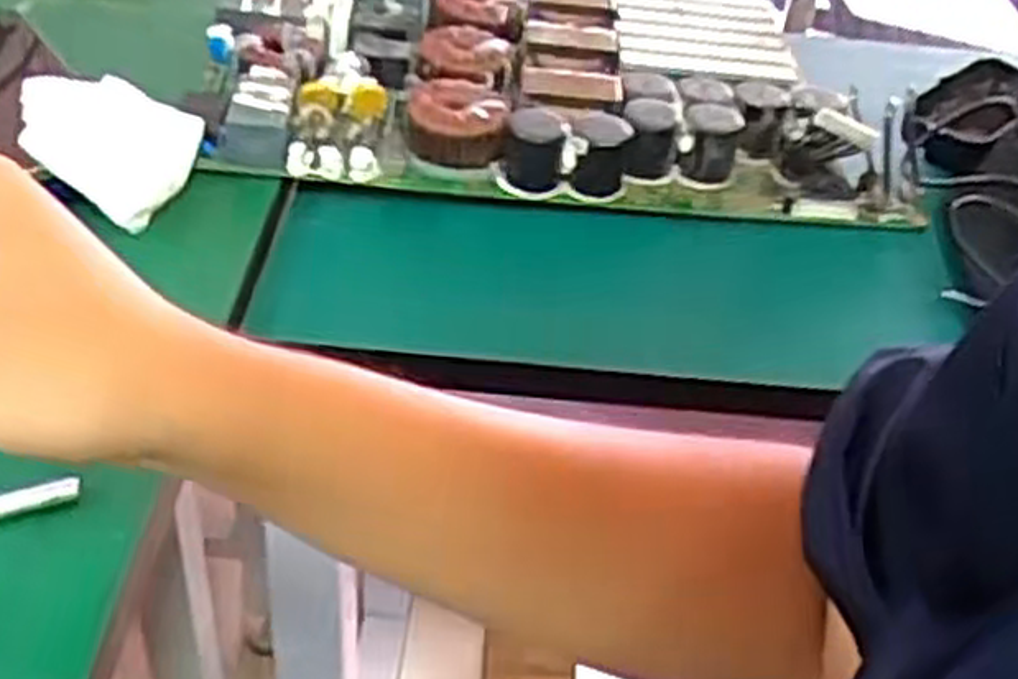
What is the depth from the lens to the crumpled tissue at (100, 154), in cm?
52.5
